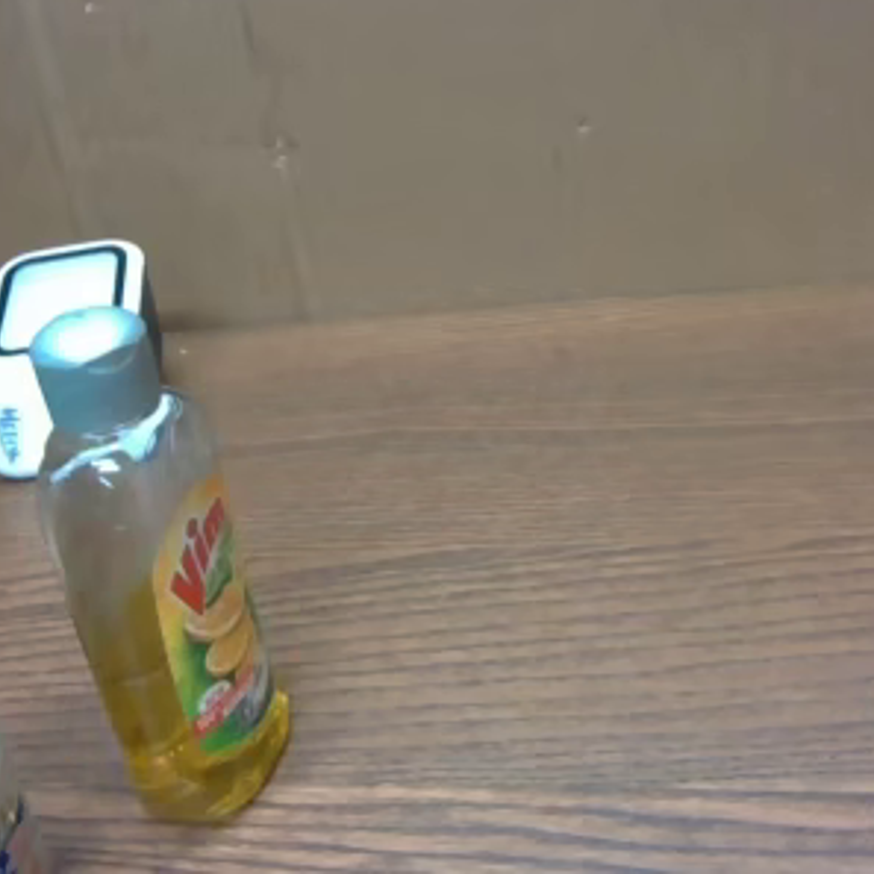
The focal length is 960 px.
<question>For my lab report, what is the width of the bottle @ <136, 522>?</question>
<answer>Around 48 millimeters, I'd say.</answer>
